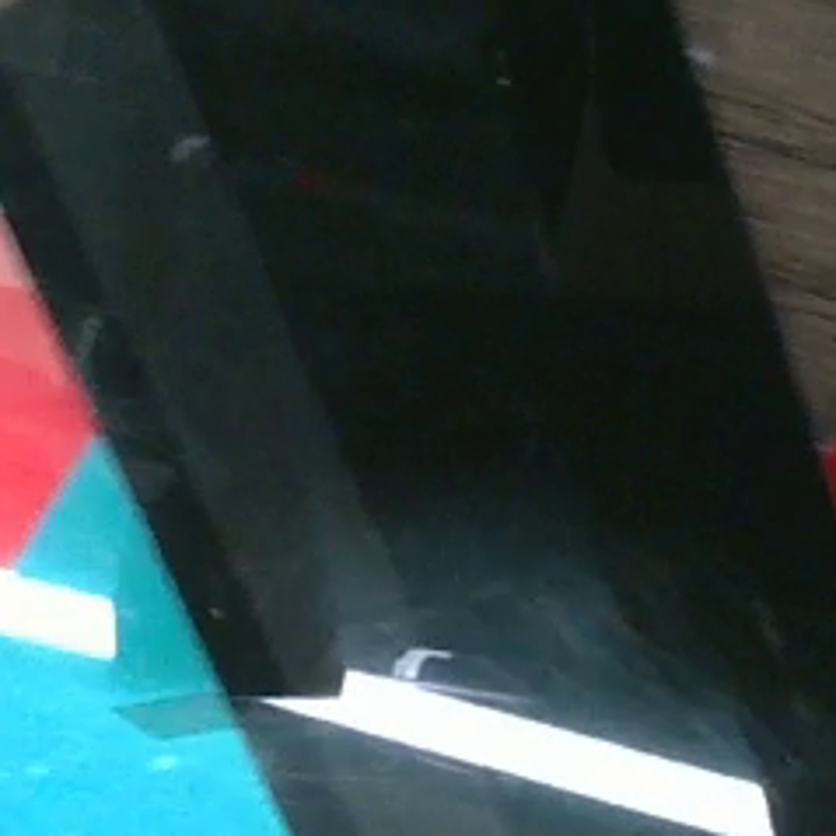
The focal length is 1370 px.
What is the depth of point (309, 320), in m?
0.107
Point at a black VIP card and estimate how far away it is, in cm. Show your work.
Position in the image: (358, 173)
Edges: (157, 543), (756, 271)
Apparent size = √((756 − 157)² + (543 − 271)²) = 658 px
Actual size ≈ 5.3 cm
Distance = focal length × actual size / apparent size = 1370 × 5.3 / 658 = 11.0 cm
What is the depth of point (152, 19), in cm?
10.1
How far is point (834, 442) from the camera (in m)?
0.105
